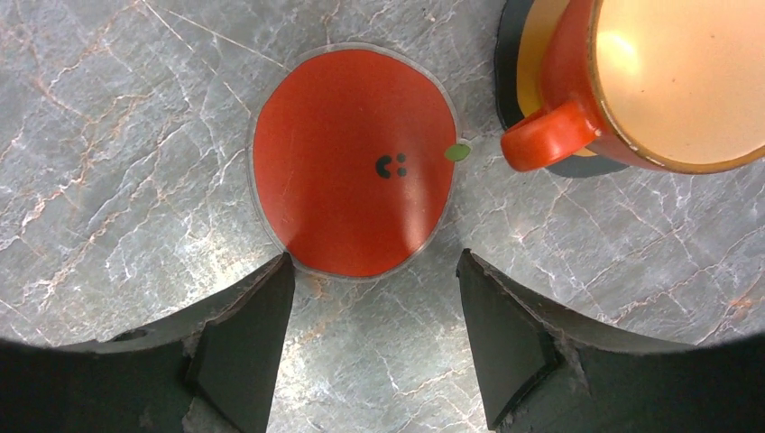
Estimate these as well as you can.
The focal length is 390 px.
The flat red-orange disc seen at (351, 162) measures 7.9 cm across.
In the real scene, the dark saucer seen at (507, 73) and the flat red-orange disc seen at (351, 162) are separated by 6.7 cm, point to point.
